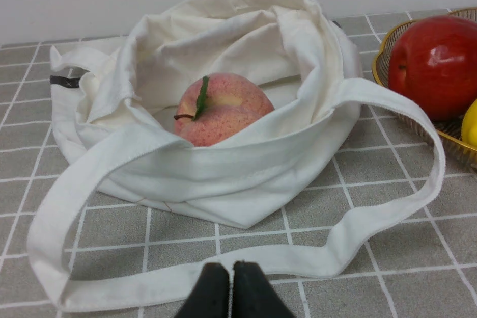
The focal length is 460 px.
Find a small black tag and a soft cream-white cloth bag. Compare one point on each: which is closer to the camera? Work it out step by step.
Small black tag: pixel (68, 82), depth ≈ 43.9 cm
Soft cream-white cloth bag: pixel (260, 35), depth ≈ 38.7 cm
Comparison: 38.7 < 43.9
Closer: soft cream-white cloth bag
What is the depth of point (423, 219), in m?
0.309
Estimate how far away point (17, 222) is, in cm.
33.1
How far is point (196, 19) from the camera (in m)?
0.397
